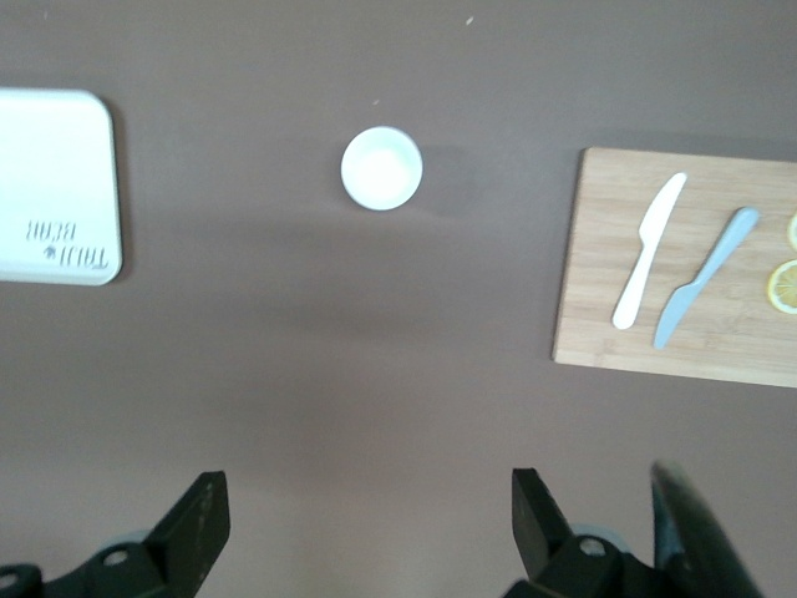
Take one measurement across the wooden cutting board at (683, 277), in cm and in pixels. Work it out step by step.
Real size: about 23.9 cm
Opposite edges: (673, 375), (696, 156)
Size in the image = sqrt((696 - 673)^2 + (375 - 156)^2) = 220 px
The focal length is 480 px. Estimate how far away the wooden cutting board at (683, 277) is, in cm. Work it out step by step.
Depth = focal length * real size / size in the image = 480 * 23.9 / 220 = 52.1 cm
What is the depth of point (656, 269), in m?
0.519
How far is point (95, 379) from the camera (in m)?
0.618
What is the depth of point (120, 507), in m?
0.652
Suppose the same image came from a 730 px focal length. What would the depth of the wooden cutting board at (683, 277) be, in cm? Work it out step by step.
Depth = focal length * real size / size in the image = 730 * 23.9 / 220 = 79.3 cm
